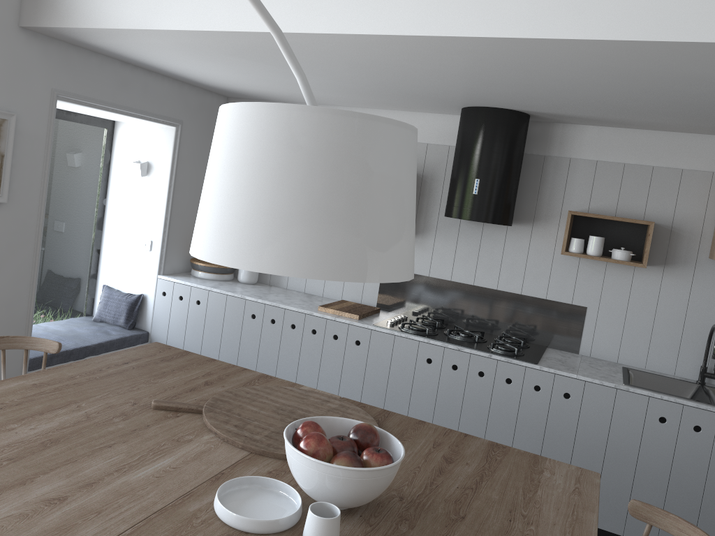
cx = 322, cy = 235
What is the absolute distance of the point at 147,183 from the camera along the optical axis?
4.53 meters

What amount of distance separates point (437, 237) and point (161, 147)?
6.81ft

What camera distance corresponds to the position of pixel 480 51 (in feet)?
7.83

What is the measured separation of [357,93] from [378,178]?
2.84 metres

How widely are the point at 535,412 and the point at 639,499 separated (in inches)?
25.0

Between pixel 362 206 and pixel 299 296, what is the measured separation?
3.44 m

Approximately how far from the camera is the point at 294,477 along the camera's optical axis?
154cm

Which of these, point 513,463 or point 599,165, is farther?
point 599,165

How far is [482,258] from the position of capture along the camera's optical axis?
4054 mm

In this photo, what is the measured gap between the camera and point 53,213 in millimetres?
4299

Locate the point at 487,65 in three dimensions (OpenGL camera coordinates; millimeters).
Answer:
(694, 713, -2601)

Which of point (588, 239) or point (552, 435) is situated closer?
point (552, 435)

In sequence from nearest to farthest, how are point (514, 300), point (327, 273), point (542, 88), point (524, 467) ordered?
point (327, 273)
point (524, 467)
point (542, 88)
point (514, 300)

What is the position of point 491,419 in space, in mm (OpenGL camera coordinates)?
(962, -1043, -3478)

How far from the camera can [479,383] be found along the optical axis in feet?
11.5

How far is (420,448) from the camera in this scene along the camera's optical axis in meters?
2.02

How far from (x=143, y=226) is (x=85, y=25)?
1845 millimetres

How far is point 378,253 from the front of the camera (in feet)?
3.52

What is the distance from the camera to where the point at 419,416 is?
366cm

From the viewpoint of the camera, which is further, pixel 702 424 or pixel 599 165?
pixel 599 165

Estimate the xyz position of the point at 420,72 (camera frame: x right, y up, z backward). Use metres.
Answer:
(0.46, 0.77, -2.92)

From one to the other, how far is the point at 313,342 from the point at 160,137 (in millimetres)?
1869

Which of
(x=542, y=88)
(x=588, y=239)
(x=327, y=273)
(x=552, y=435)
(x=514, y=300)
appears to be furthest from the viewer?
(x=514, y=300)
